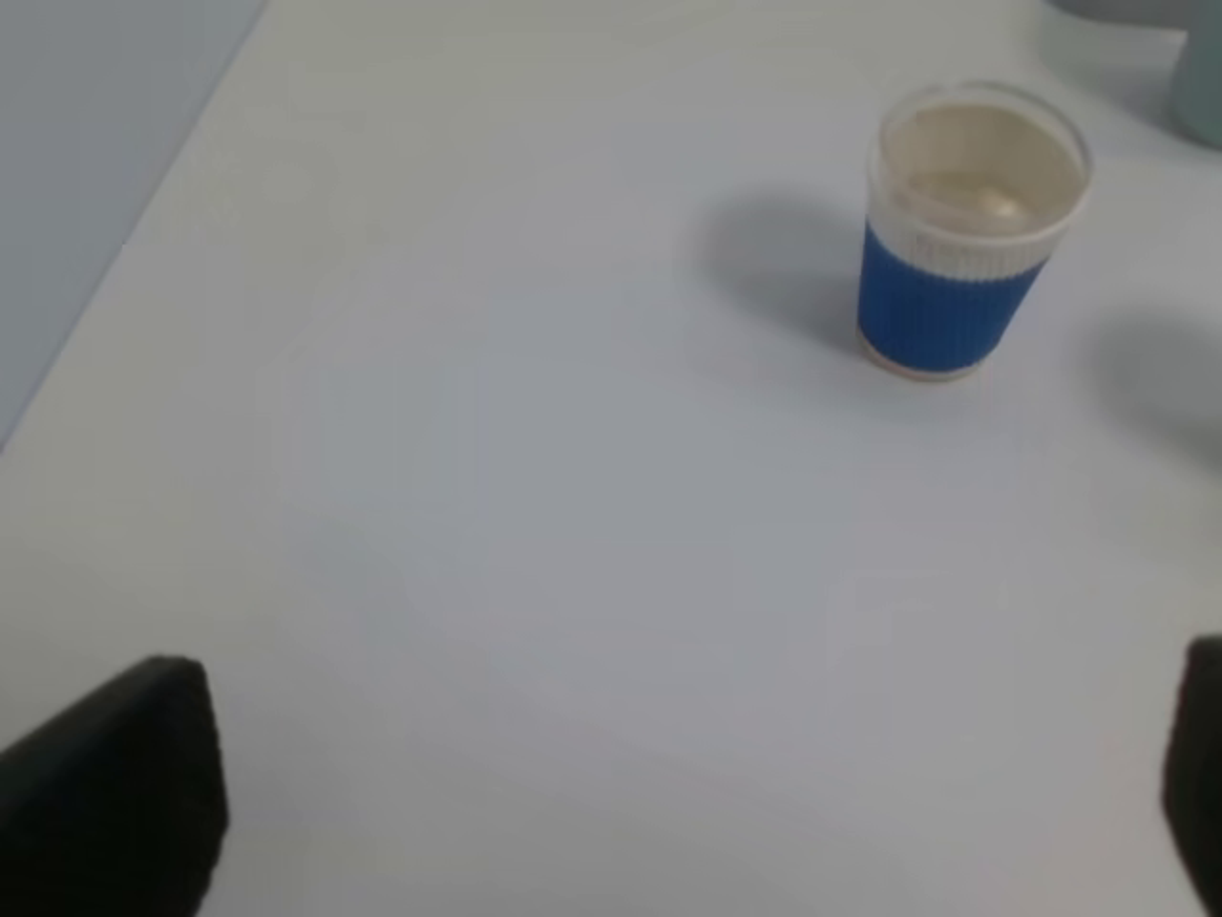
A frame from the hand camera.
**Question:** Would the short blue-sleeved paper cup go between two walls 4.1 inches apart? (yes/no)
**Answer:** Yes

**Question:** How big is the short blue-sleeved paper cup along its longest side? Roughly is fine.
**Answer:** 4 inches

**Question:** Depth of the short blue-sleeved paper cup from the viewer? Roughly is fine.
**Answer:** 16 inches

